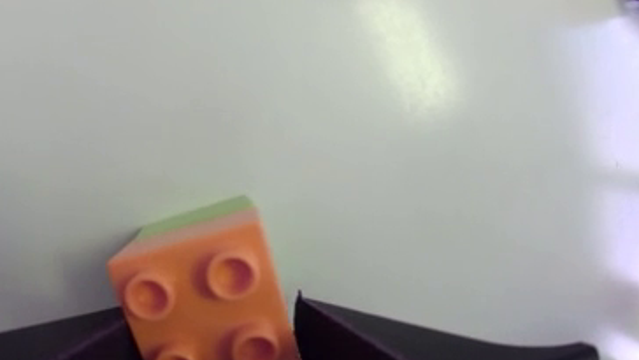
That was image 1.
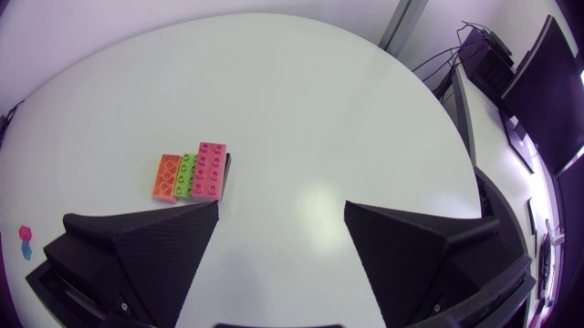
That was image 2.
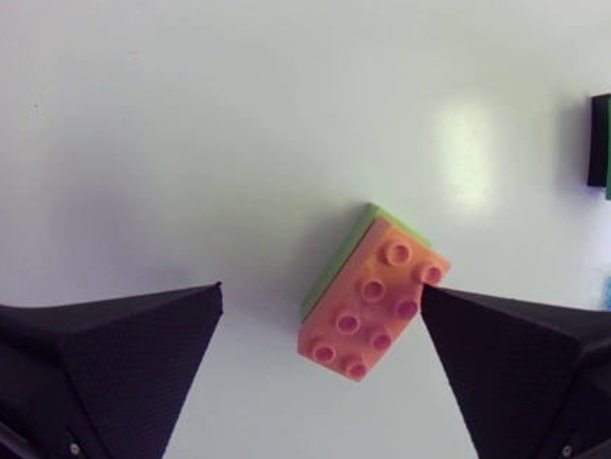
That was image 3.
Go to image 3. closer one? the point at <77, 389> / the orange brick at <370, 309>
the point at <77, 389>
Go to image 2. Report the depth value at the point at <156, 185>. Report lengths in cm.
about 23.9 cm
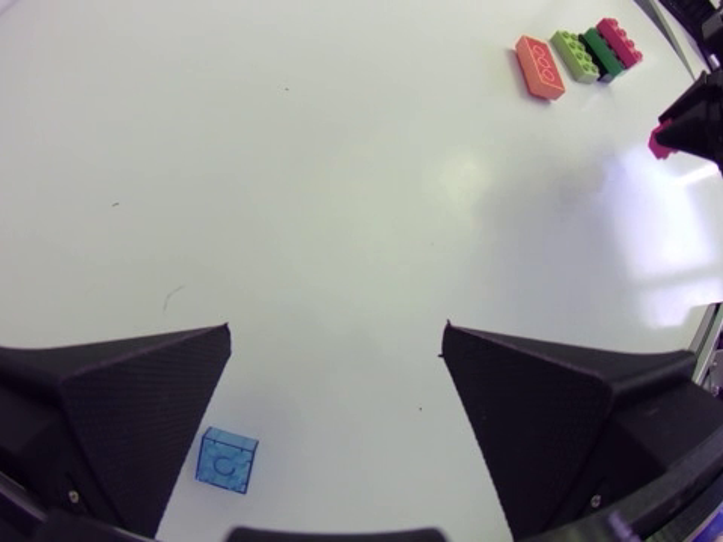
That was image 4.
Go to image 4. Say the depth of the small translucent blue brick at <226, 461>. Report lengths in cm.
about 15.9 cm
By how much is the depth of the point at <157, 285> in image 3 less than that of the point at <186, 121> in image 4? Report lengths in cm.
4.0 cm
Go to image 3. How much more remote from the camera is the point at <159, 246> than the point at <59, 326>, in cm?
about 11.1 cm
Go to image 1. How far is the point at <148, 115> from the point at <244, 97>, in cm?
about 2.8 cm
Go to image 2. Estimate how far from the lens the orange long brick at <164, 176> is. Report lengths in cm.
about 24.6 cm
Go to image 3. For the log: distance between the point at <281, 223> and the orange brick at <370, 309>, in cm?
about 6.0 cm
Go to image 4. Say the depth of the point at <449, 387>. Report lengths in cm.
about 20.6 cm
